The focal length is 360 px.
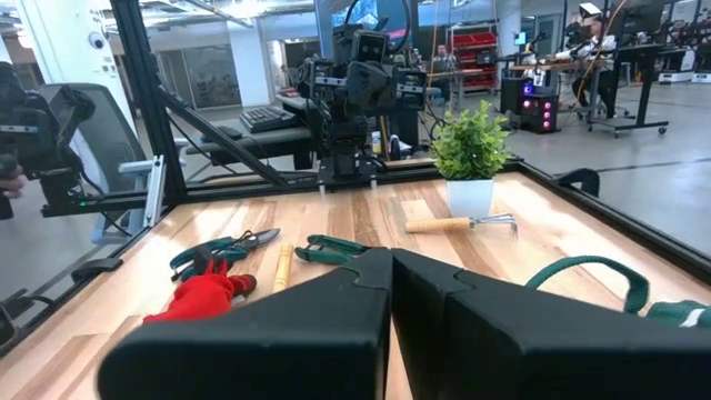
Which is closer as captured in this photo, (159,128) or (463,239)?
(463,239)

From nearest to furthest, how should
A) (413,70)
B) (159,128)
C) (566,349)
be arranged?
1. (566,349)
2. (413,70)
3. (159,128)

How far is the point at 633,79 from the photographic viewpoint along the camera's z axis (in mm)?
4741

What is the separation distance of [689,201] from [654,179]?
1.547ft

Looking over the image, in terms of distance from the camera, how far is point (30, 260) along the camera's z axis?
2.415 m

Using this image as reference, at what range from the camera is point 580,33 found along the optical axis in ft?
13.302

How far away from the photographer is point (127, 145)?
5.627 ft

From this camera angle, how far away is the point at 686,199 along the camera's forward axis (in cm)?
255.2

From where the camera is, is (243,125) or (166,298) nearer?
(166,298)

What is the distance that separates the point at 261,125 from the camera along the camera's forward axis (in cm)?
112.4

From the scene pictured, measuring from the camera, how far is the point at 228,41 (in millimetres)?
4264

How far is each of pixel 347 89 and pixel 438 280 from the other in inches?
19.68

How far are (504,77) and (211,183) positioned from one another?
495.3 centimetres

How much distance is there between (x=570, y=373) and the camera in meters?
0.040

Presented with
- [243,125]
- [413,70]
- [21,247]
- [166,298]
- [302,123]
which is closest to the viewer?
[166,298]

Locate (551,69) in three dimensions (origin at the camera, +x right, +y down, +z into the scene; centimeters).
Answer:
(242.2, -164.3, 444.4)

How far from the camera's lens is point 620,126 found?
421.8 centimetres

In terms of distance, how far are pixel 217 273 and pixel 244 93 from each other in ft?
14.614

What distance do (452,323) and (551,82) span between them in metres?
5.297

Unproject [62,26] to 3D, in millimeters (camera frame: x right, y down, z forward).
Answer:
(-1508, -905, 1844)

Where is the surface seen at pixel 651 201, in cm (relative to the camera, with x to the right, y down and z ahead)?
(211.5, -0.3, 256.3)

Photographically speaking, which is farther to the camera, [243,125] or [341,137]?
[243,125]

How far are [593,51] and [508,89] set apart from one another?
3.444 feet
